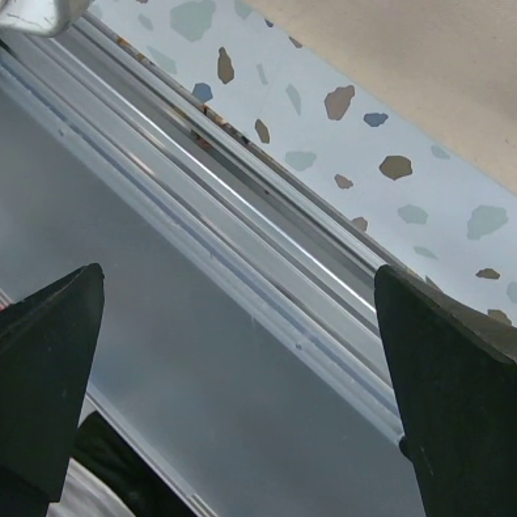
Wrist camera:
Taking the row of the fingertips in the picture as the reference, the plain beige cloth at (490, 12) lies above it.
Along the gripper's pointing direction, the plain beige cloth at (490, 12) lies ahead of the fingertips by 8.3 cm.
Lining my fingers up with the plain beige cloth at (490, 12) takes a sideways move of 8.6 cm right.
